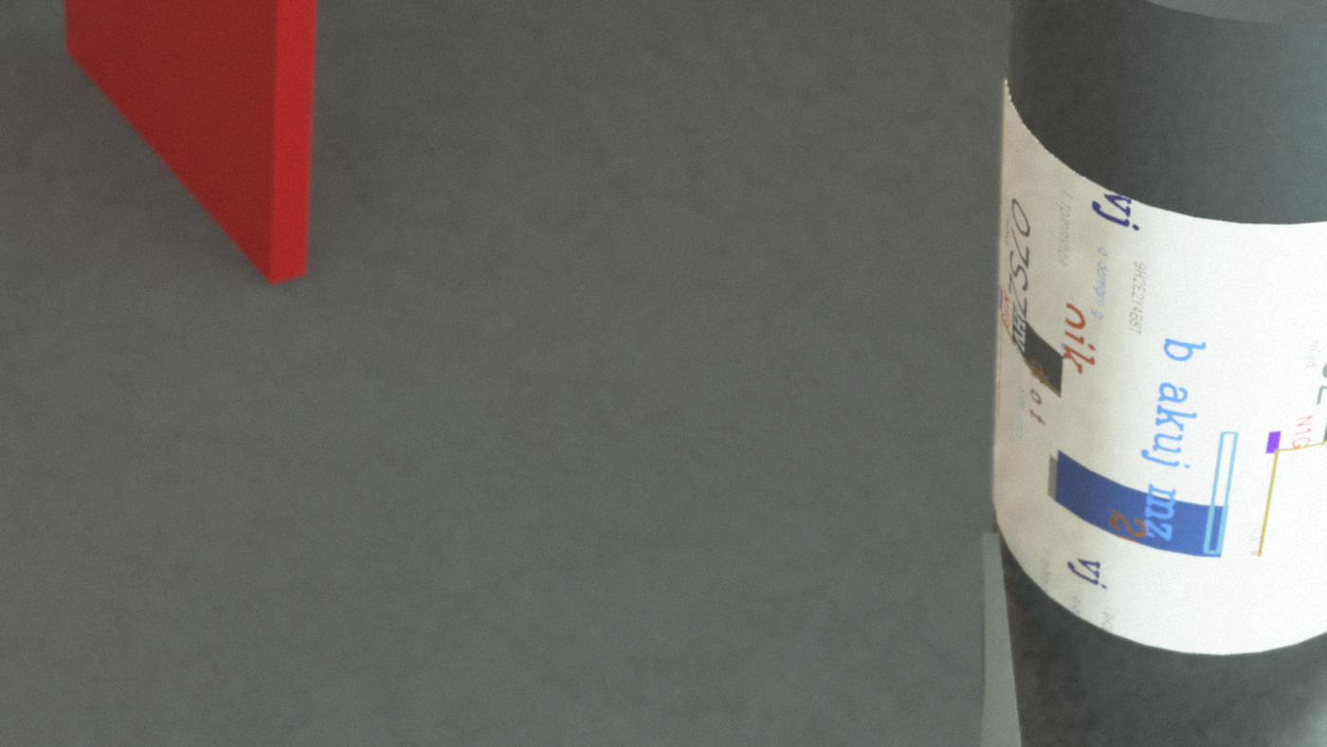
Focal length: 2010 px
Input: Please tell me the depth of point (1247,111) as seen from the camera.
Options: 62.4 centimetres | 8.3 centimetres | 16.3 centimetres | 31.9 centimetres
Output: 31.9 centimetres
Input: If I'm looking through this camera, how far away is point (1204,369)?
Options: 17.2 centimetres | 35.9 centimetres
Output: 35.9 centimetres
Input: what is distance of point (616,532) to the camera
Options: 349.6 centimetres | 174.9 centimetres
Output: 174.9 centimetres
Input: Let me know whether point (808,60) is farther from the camera than 160 centimetres.
Options: No | Yes
Output: Yes
Input: For this image, determine the depth of point (584,415).
Options: 186.9 centimetres | 107.0 centimetres
Output: 186.9 centimetres
Input: How far away does point (1045,548) sit from the point where this was shot?
Options: 42.0 centimetres | 86.2 centimetres
Output: 42.0 centimetres
Input: Tell me if point (1104,151) is beyond 60 centimetres from the camera.
Options: No | Yes
Output: No
